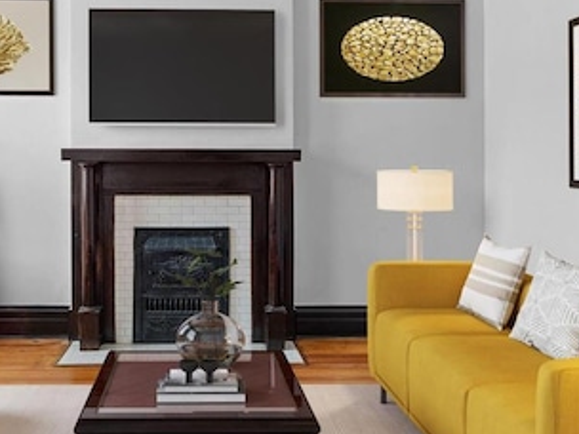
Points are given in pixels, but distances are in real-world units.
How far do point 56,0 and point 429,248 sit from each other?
3.20 meters

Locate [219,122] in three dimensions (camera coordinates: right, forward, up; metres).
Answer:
(-0.48, 5.01, 0.65)

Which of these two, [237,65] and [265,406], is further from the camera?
[237,65]

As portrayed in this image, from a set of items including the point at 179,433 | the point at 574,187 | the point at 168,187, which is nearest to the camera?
the point at 179,433

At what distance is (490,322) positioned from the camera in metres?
3.72

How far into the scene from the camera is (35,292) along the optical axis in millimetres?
5138

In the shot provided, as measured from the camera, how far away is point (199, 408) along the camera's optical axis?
2602 millimetres

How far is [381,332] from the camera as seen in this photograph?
390 centimetres

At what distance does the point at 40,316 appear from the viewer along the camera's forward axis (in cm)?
514

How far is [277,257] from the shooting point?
16.4ft

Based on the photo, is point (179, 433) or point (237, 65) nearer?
point (179, 433)

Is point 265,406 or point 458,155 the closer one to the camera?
point 265,406

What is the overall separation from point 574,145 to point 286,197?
6.01 feet

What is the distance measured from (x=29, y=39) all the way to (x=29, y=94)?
15.4 inches

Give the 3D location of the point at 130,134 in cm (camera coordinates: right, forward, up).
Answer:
(-110, 496, 57)

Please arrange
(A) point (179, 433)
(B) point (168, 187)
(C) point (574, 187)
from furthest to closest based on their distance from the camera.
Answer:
(B) point (168, 187)
(C) point (574, 187)
(A) point (179, 433)

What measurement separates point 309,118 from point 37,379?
253cm

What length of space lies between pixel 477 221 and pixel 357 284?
98cm

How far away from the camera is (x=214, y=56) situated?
16.2 ft

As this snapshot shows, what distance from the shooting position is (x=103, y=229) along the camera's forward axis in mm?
4923

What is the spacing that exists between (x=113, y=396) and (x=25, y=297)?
2.72 m

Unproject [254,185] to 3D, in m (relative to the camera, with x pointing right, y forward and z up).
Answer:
(-0.25, 5.04, 0.22)

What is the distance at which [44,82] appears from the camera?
4993 millimetres
